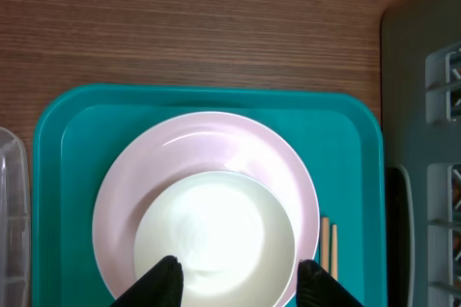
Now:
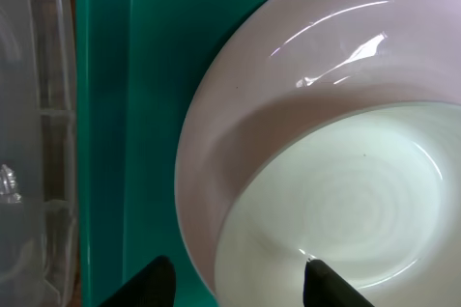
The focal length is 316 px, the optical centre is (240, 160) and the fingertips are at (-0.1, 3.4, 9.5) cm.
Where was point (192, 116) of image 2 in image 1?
[103, 208]
